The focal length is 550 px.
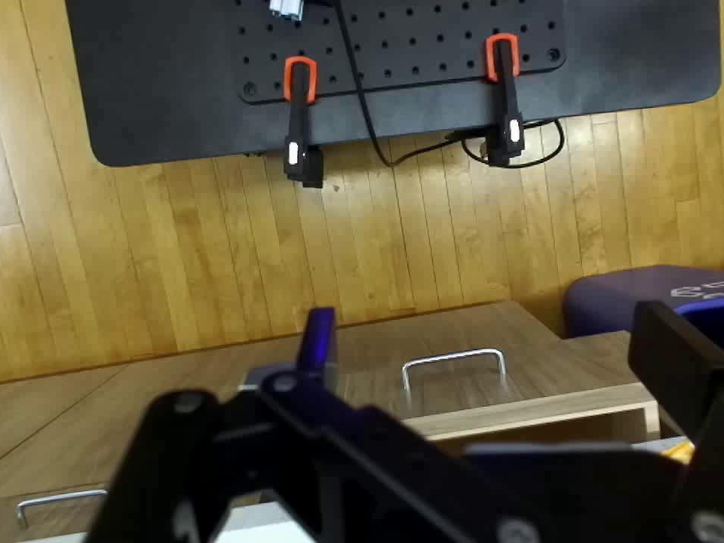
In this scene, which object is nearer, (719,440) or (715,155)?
(719,440)

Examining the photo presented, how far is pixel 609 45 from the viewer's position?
502mm

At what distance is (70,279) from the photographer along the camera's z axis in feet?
4.28

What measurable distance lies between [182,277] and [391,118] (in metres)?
0.90

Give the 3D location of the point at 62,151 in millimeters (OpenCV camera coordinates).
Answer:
(-674, -270, 1270)

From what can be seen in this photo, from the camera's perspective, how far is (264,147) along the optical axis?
21.07 inches

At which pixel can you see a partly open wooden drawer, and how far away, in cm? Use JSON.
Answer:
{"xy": [451, 376], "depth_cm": 63.1}

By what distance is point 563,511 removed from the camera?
0.08 meters

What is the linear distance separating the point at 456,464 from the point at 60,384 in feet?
4.24

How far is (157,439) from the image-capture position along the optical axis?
0.326 feet

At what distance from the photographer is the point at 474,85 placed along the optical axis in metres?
0.51

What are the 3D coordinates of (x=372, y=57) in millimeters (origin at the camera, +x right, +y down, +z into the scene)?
(9, -196, 506)

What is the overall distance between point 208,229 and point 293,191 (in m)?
0.21

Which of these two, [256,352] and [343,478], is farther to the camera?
[256,352]

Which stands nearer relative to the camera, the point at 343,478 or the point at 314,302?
the point at 343,478

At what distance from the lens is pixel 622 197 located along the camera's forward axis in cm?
126.3

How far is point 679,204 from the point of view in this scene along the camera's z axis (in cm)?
125.5

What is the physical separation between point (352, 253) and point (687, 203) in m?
0.78
